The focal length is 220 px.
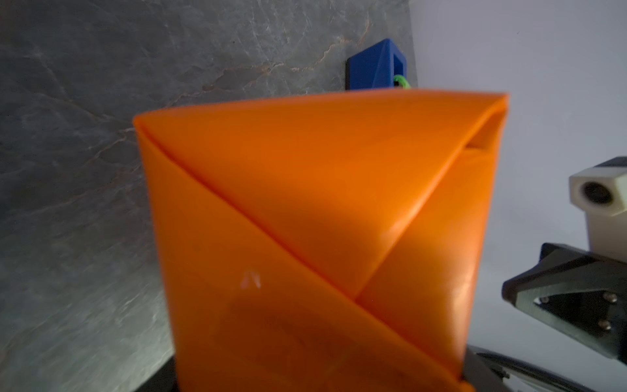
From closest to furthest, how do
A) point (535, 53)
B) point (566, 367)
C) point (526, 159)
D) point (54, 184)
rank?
point (54, 184) < point (535, 53) < point (526, 159) < point (566, 367)

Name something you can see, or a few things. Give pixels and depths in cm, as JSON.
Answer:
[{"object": "bright-blue tape dispenser", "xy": [376, 66], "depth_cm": 28.9}]

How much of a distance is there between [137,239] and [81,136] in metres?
0.066

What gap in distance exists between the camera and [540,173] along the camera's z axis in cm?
50.9

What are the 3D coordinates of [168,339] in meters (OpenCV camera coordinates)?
(-0.107, 0.098, 0.158)

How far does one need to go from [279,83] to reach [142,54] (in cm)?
11.8

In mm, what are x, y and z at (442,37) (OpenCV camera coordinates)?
(302, -354, 538)

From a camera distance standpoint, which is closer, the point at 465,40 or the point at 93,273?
the point at 93,273

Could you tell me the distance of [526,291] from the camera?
179 millimetres

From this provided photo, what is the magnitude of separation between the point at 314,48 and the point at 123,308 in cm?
29.9

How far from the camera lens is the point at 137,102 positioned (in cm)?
14.9

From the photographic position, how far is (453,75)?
1.769 feet

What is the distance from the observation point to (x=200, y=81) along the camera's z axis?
0.179 metres

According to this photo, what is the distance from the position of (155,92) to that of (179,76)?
0.88 inches

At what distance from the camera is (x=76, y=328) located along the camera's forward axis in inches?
4.99

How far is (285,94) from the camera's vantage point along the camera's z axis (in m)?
0.241

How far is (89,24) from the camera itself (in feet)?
0.439

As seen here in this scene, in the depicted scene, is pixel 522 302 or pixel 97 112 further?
pixel 522 302
